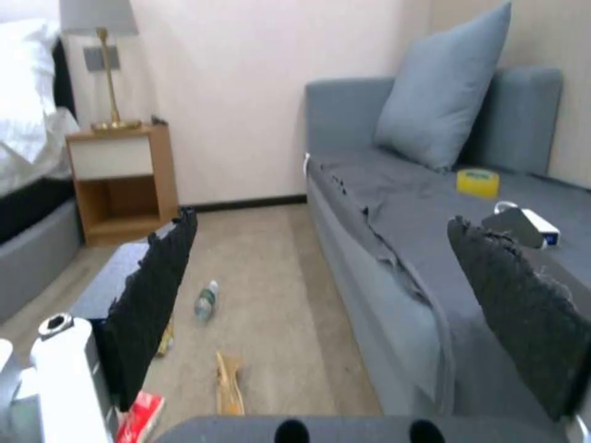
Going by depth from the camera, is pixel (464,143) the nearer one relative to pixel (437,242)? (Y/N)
N
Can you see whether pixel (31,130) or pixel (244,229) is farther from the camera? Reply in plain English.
Of pixel (31,130) and pixel (244,229), the more remote from the camera is pixel (244,229).
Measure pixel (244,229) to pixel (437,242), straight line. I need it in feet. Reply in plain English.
The distance of pixel (244,229) from pixel (437,242) is about 3.9 ft.
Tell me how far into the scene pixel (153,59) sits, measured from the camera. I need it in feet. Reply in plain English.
From where the picture was taken, pixel (153,59) is about 5.6 ft away.
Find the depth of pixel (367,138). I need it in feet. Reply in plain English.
The picture puts pixel (367,138) at a depth of 5.7 ft.
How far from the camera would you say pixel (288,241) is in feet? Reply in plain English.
Looking through the camera, pixel (288,241) is about 5.0 ft away.
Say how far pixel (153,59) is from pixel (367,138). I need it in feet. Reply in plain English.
The actual distance between pixel (153,59) and pixel (367,138) is close to 4.2 ft.
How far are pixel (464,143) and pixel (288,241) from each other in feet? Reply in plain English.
A string stretched from pixel (464,143) to pixel (288,241) would measure 2.8 ft.
